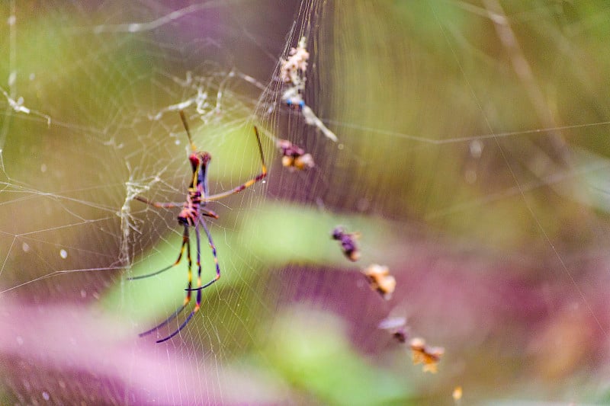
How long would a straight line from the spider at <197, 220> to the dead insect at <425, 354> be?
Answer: As the crow flies, the spider at <197, 220> to the dead insect at <425, 354> is 3.6 in.
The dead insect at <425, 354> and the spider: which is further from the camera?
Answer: Comparing the spider and the dead insect at <425, 354>, the more distant object is the spider.
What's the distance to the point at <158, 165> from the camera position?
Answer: As far as I can tell, the point at <158, 165> is 9.6 in from the camera.
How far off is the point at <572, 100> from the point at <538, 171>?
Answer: The distance separating the point at <538, 171> and the point at <572, 100> is roughly 1.1 in.
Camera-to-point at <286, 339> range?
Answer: The range from the camera to the point at <286, 339> is 7.5 in.
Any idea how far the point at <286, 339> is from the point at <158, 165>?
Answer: Going straight from the point at <286, 339> to the point at <158, 165> covers 4.0 in.
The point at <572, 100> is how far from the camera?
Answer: The camera's distance to the point at <572, 100> comes out to 7.2 in.
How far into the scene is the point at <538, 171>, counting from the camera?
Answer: The point at <538, 171> is at a depth of 7.8 in.
